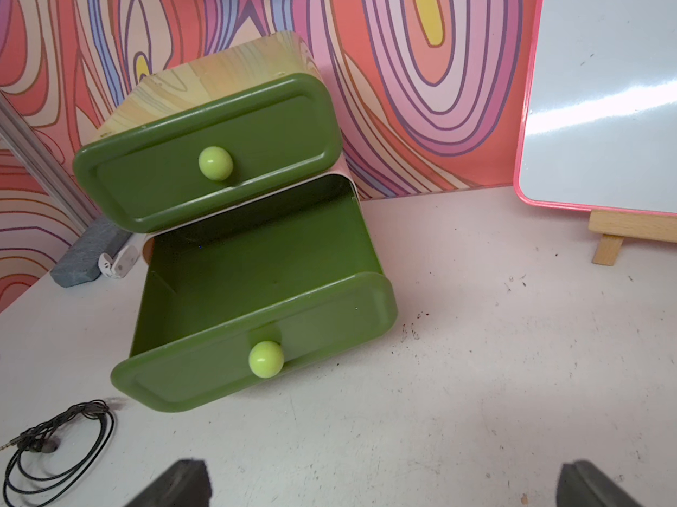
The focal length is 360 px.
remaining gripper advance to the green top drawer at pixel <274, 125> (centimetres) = 25
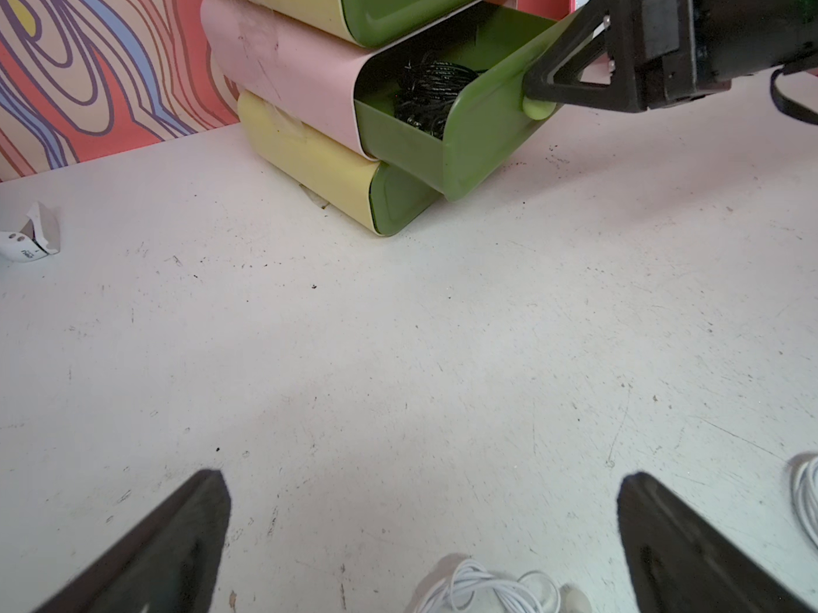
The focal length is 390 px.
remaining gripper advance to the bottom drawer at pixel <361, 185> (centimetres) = 24
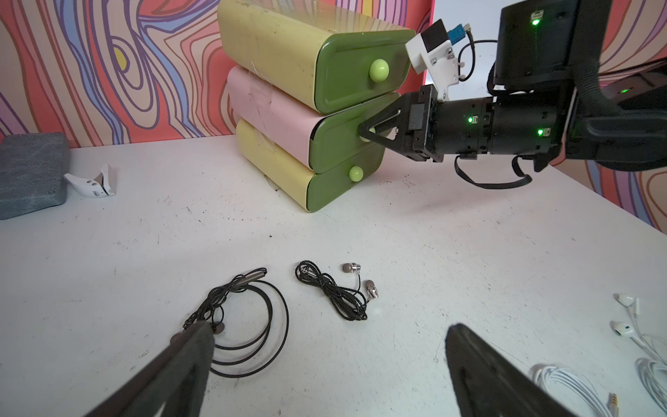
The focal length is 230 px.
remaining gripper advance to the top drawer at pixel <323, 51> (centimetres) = 20
